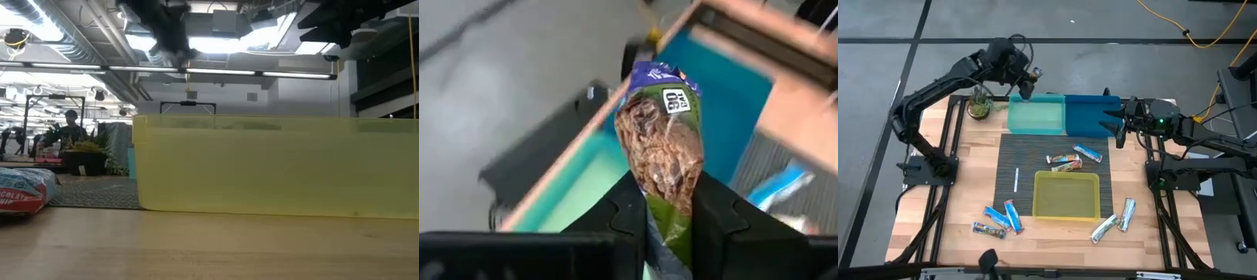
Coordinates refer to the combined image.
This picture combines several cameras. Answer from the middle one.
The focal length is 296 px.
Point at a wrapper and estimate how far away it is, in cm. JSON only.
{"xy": [665, 217], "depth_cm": 7.3}
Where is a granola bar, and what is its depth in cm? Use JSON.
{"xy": [658, 138], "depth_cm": 7.6}
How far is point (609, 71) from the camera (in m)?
1.67
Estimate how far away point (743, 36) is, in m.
0.62
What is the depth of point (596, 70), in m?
1.67
